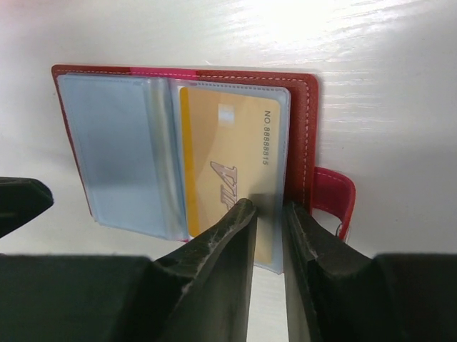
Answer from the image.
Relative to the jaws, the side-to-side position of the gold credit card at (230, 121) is 1.7 cm to the left.
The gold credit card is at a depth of 14.3 cm.
